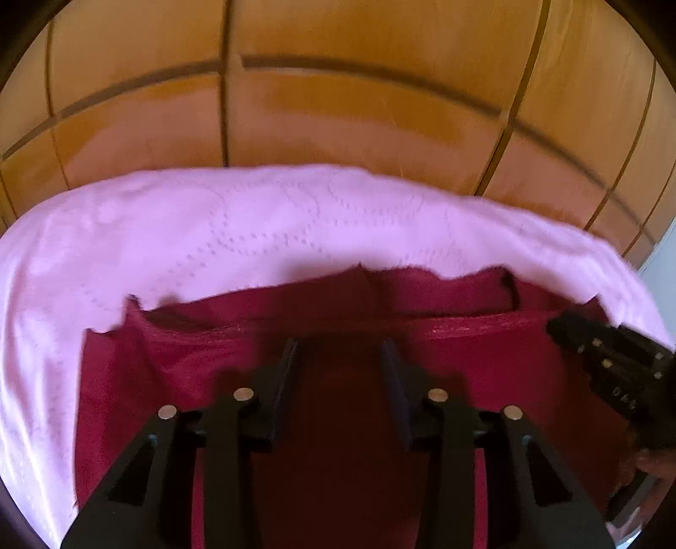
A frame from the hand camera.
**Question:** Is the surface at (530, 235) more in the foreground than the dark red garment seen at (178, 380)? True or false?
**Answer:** false

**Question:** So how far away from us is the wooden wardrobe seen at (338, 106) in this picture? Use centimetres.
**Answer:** Somewhere near 25.8 cm.

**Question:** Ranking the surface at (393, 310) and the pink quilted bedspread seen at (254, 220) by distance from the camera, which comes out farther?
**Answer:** The pink quilted bedspread seen at (254, 220) is farther.

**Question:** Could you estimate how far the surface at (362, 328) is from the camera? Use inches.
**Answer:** I'd say 5.9 in.

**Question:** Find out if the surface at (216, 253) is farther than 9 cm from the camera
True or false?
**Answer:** true

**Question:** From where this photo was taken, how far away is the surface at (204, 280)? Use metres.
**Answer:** Around 0.182 m.

